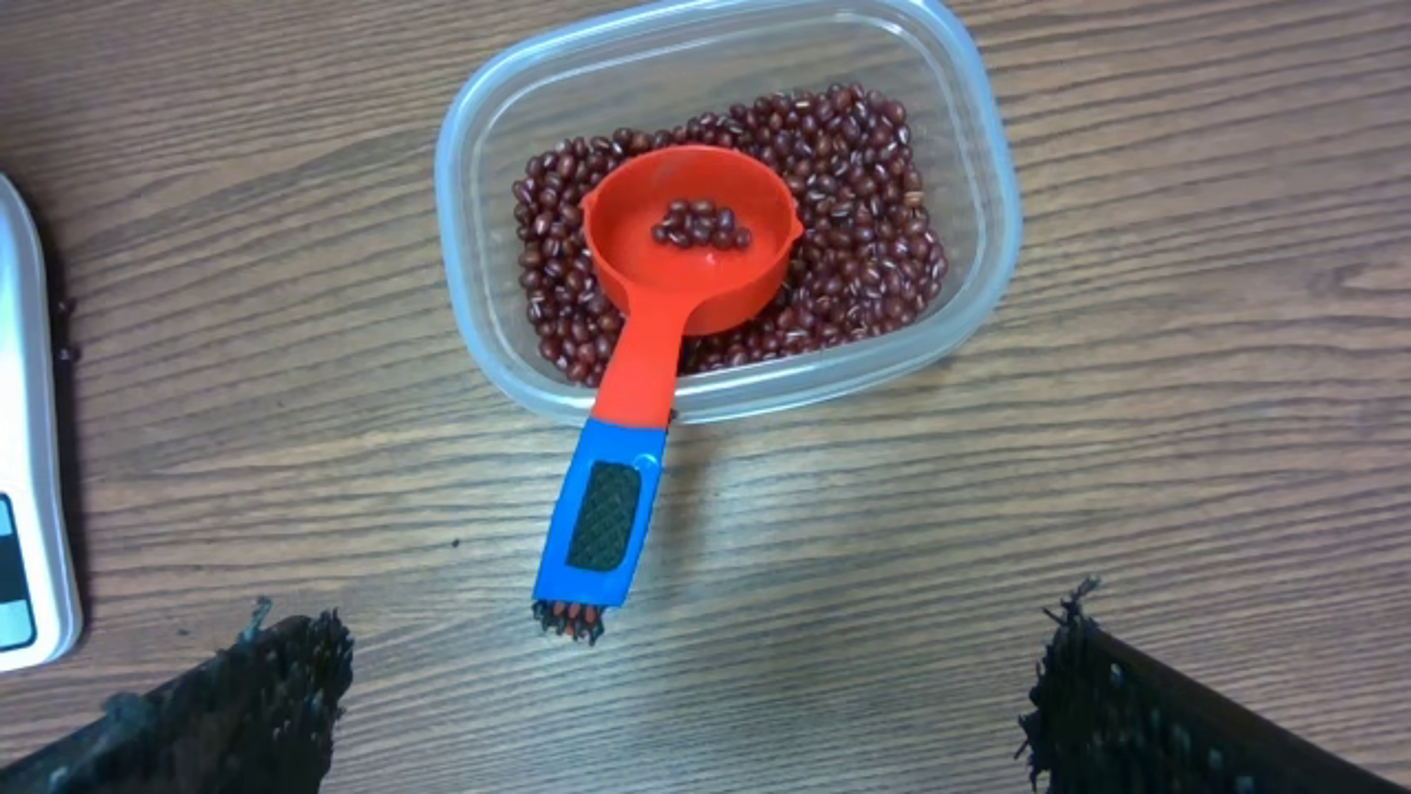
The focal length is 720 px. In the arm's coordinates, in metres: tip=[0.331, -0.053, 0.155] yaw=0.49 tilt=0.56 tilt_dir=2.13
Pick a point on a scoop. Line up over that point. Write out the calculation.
Scoop: at (589, 565)
Going straight down, the gripper lands at: (719, 551)
Error right in the picture: about -0.029 m
Error up in the picture: about 0.004 m
Picture right, in the arm's axes = (cos(yaw), sin(yaw)) = (cos(0.49), sin(0.49)) = (0.882, 0.471)
Picture up, in the arm's axes = (-sin(yaw), cos(yaw)) = (-0.471, 0.882)
Move = error right * picture right + error up * picture up = -0.029 * (0.882, 0.471) + 0.004 * (-0.471, 0.882) = (-0.027, -0.010) m
Goal = tip + move = (0.331, -0.053) + (-0.027, -0.010) = (0.304, -0.063) m
Distance to move = sqrt((-0.027)^2 + (-0.010)^2) = 0.029 m
Lined up before moving (within 0.02 m)? 0.029 >= 0.02, so no
